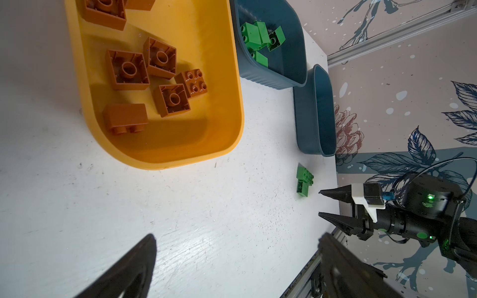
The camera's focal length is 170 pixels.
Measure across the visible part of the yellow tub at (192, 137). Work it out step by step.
True size ≈ 16.7 cm
Opposite edges: (79, 88), (237, 68)
Apparent size = √((237 − 79)² + (88 − 68)²) = 159 px
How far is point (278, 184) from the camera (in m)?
0.400
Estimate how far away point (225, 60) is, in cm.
23.4
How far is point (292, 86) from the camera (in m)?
0.373
